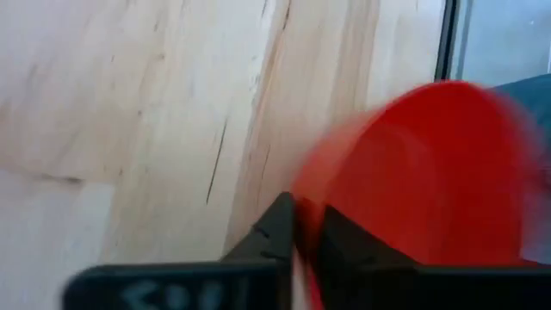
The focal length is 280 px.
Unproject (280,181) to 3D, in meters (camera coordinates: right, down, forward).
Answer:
(0.001, 0.011, 0.134)

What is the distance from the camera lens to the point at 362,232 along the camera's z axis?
0.07 metres

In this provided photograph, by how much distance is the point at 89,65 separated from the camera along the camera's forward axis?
0.303ft

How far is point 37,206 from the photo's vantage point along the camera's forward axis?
8.6 cm

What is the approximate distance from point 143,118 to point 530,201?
187 mm

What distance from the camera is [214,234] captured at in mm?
117

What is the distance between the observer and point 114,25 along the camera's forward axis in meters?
0.10

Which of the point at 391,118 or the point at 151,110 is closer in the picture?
the point at 151,110

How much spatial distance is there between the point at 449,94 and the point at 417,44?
9.2 cm

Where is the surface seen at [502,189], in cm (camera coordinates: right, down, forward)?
(11.6, 1.6, 14.3)

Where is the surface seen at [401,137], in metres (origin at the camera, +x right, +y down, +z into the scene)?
(0.062, -0.010, 0.140)

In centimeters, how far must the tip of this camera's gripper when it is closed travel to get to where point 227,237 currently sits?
3.7

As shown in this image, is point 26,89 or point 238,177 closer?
point 26,89

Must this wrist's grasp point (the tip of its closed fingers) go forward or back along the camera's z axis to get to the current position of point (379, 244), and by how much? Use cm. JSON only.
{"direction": "back", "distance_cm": 4.2}

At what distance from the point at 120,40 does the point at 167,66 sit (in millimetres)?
17

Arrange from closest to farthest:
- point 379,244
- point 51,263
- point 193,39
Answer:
point 379,244, point 51,263, point 193,39

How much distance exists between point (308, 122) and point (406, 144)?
0.168 feet

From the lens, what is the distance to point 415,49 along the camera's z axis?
0.637ft

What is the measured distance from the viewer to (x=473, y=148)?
0.460 ft

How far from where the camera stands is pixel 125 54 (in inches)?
3.86

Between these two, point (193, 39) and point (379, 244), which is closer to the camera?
point (379, 244)

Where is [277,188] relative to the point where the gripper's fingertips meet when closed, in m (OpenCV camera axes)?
(-0.010, -0.004, 0.024)

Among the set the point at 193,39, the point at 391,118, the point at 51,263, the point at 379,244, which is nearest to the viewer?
the point at 379,244

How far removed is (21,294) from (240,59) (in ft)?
0.36

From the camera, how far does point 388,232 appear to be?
0.468ft

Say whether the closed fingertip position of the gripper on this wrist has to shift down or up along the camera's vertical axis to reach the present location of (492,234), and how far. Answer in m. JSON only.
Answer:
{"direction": "down", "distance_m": 0.021}

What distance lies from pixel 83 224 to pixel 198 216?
0.04 meters
